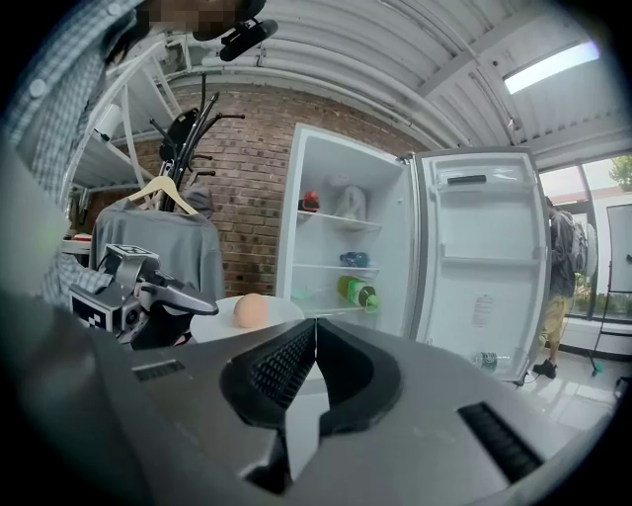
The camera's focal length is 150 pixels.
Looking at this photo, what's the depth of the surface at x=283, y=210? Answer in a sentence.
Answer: The depth is 38.6 cm.
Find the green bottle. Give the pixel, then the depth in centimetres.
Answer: x=357, y=292, 61.0 cm
